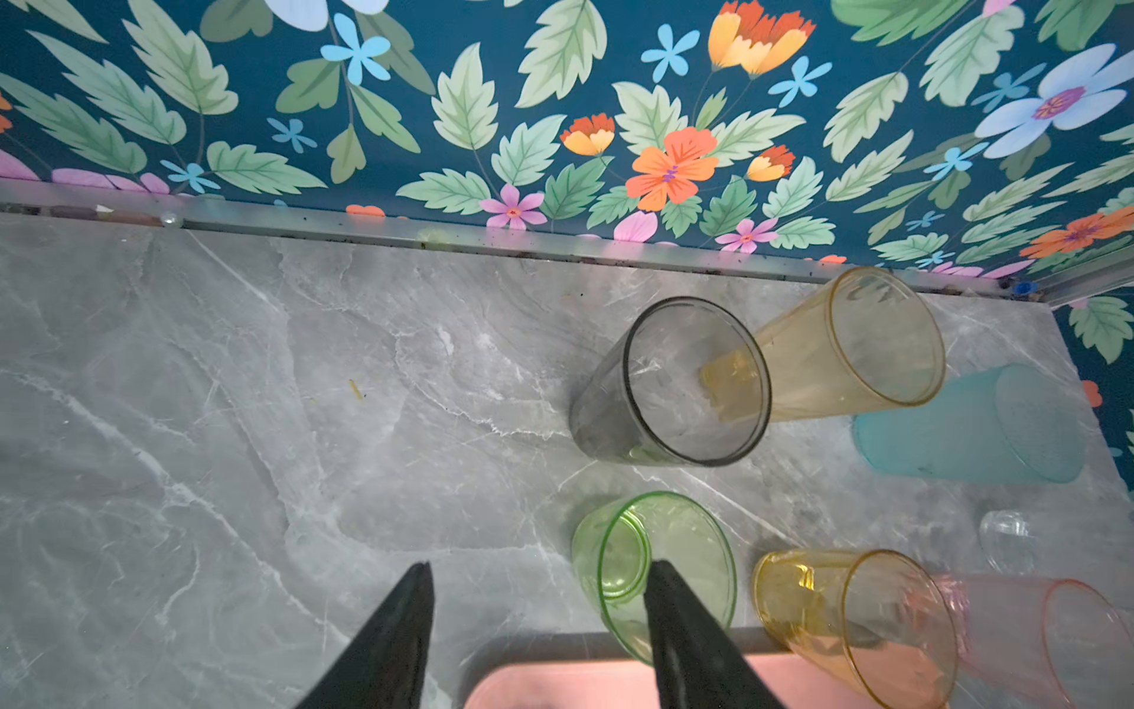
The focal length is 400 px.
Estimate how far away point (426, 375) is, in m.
0.313
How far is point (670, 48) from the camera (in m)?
0.241
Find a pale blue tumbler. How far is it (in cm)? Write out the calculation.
Pixel: (998, 432)
Endpoints: (968, 375), (968, 481)
Span in pixels = 481 - 375 = 106 px
Actual span: about 7.6 cm
Distance = focal length * actual span / span in pixels = 400 * 7.6 / 106 = 28.7 cm
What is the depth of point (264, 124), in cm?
27.5
